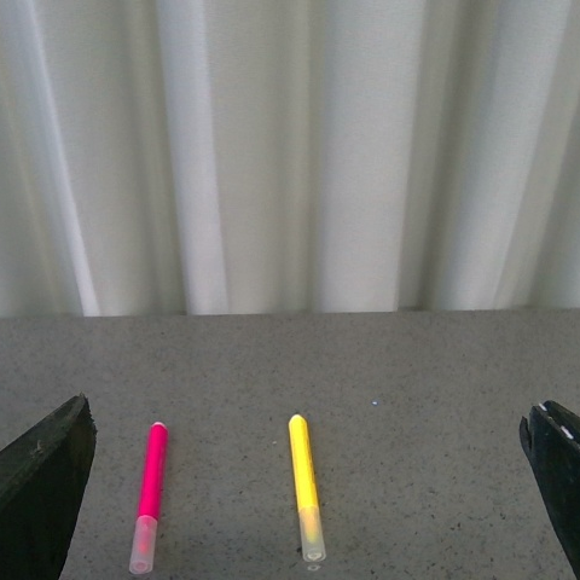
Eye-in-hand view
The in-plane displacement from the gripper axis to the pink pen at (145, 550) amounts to 2.8 in to the left and 10.7 in down.
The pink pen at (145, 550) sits 14.5 in from the gripper's fingertips.
